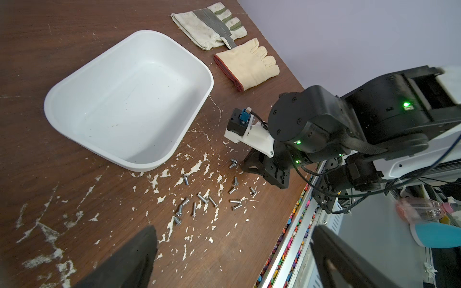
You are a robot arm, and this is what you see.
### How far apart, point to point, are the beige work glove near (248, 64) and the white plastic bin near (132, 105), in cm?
34.3 centimeters

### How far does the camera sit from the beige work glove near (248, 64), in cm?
49.4 centimeters

